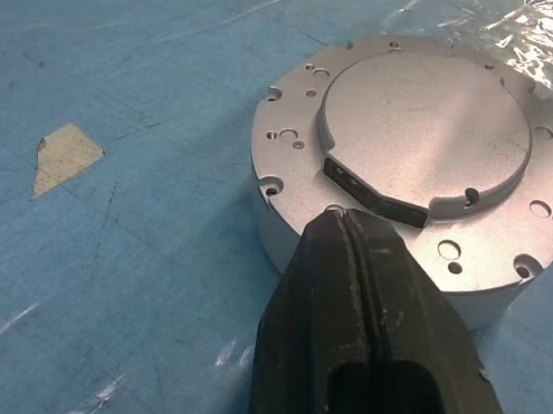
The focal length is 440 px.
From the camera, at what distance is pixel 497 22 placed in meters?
0.284

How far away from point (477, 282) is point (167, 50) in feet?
0.590

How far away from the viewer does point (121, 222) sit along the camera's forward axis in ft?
0.465

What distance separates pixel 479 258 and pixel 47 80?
18.2cm

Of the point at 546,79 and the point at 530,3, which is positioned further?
the point at 530,3

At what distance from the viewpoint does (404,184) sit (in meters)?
0.105

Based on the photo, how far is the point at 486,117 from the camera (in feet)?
0.388

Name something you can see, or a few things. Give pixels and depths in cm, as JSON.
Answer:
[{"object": "lid", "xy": [425, 134], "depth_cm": 11.4}, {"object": "small pale torn scrap", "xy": [63, 155], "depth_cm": 16.0}, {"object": "motor housing", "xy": [291, 167], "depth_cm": 11.7}]

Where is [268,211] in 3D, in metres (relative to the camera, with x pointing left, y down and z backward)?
(0.002, 0.001, -0.114)

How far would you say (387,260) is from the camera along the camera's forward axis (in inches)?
2.90

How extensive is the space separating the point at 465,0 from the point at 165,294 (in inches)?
11.75

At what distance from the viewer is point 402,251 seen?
0.078 metres

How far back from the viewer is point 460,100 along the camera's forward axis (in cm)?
12.2

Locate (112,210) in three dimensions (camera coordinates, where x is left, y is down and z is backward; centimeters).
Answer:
(5.3, 0.1, -14.5)

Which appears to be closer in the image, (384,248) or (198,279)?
(384,248)

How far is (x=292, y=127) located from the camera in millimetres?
125

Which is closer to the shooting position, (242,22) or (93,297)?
(93,297)

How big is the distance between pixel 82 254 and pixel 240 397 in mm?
63
